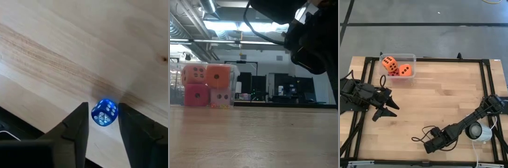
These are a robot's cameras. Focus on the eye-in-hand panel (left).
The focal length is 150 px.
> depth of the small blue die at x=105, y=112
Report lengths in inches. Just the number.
4
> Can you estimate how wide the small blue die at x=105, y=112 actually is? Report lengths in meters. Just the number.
0.02
